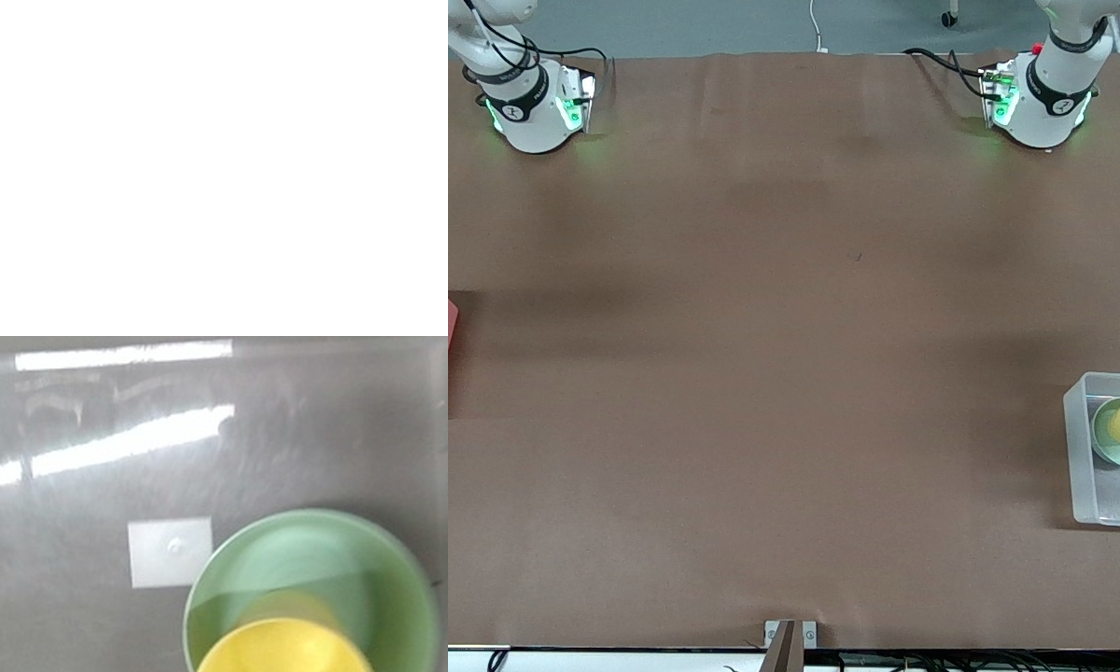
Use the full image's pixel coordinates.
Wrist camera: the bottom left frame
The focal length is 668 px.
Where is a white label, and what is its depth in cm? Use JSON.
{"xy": [172, 551], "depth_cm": 36.5}
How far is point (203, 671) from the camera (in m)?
0.278
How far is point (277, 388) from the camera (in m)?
0.356
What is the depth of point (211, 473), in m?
0.361
